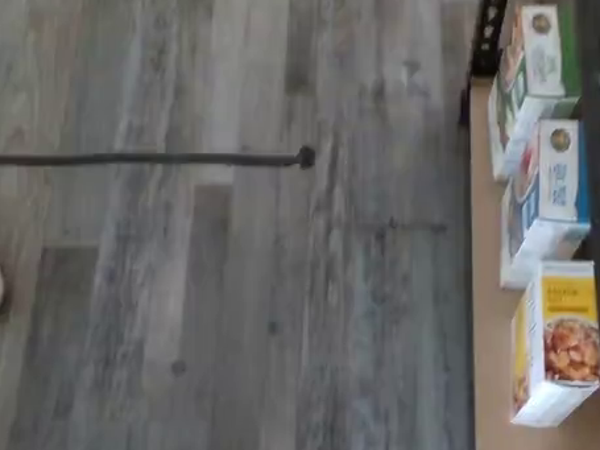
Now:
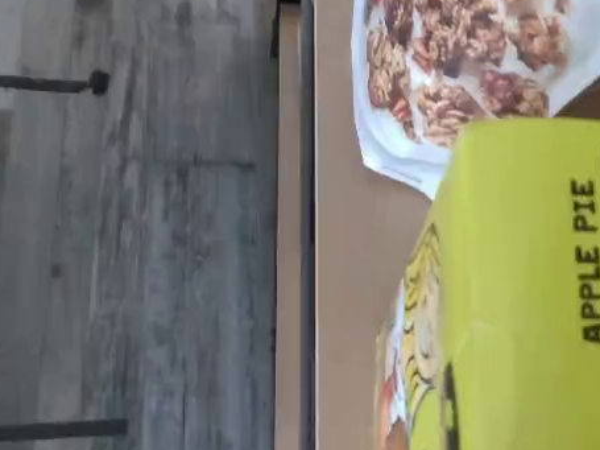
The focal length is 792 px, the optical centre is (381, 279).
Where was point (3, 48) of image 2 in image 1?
[224, 129]
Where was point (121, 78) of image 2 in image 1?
[326, 152]
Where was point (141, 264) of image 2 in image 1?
[346, 321]
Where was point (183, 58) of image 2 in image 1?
[379, 132]
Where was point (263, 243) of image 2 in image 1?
[455, 301]
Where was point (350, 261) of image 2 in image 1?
out of view
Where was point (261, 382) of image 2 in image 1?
[458, 434]
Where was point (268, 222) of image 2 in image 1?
[460, 281]
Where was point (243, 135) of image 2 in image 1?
[434, 200]
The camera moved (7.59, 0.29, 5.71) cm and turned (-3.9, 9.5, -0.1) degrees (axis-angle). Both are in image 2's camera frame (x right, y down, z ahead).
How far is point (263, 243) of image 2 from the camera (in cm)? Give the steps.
Match in image 1: (455, 301)
Lens distortion: small
With the camera's turn undone = (455, 301) rotated by (3.9, -9.5, 0.1) degrees = (323, 247)
Disparity in x = 323 − 263 = 60 px
Pixels from centre = 323 − 381 = -58 px
Depth = (focal length × move right − pixels from centre × move ahead) ÷ disparity = (792 × 7.59 − (-58) × 5.71) ÷ 60 = (6011.28 − (-331.18)) ÷ 60 = 6342.46 ÷ 60 = 105.7 cm
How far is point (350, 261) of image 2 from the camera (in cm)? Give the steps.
Match in image 1: out of view, so can't triangulate
Depth ≈ 28.8 cm
